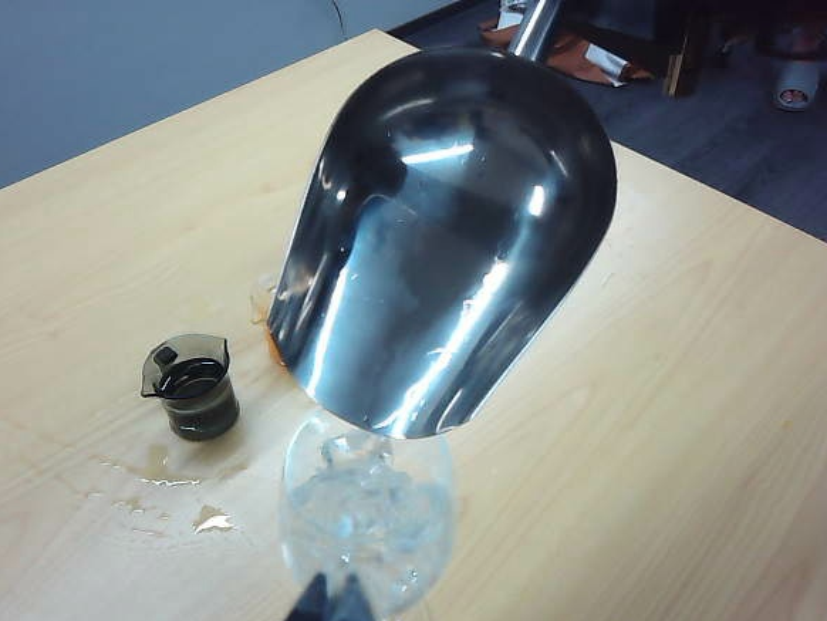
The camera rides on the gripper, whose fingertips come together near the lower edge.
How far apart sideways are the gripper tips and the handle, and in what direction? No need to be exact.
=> Roughly 3 in to the right for the handle.
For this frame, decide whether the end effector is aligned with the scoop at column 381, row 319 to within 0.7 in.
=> no
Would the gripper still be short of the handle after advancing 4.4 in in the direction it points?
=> yes
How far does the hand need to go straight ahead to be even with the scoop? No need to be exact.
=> 6 in more.
